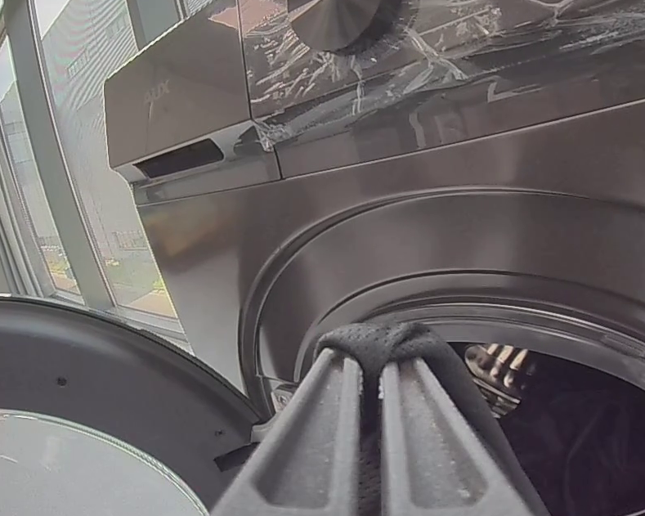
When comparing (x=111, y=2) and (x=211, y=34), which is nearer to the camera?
(x=211, y=34)

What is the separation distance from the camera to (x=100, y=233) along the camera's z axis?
224.7cm

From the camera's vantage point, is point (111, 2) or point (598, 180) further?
point (111, 2)

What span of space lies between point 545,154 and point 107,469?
391 millimetres

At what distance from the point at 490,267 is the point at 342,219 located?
0.09 m

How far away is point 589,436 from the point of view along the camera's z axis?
0.38 m

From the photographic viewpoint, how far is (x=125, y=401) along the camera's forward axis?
1.076ft

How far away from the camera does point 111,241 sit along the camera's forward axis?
219.3 cm

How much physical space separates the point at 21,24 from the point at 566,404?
3039 mm

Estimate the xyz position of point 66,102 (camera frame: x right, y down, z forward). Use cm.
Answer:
(-141.6, -75.1, 202.2)

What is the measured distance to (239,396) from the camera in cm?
37.6

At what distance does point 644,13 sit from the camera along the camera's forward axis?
0.10m

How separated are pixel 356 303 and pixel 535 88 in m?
0.17

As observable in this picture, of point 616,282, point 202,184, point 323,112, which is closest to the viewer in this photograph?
point 616,282

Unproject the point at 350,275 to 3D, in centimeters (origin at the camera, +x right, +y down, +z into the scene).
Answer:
(1.7, 1.1, 26.6)

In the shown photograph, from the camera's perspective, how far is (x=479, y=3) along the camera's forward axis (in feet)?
0.45

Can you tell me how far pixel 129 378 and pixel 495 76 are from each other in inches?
12.84

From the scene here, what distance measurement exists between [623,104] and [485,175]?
6.7 centimetres

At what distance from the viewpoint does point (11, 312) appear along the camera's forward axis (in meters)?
0.30

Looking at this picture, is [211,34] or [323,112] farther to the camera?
[211,34]

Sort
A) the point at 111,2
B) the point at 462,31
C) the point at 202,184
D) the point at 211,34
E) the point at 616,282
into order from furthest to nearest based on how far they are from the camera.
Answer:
the point at 111,2 > the point at 202,184 > the point at 211,34 > the point at 616,282 > the point at 462,31

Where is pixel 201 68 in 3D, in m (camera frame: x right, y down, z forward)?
(-0.083, -0.120, 0.256)

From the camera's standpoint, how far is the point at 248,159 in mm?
262
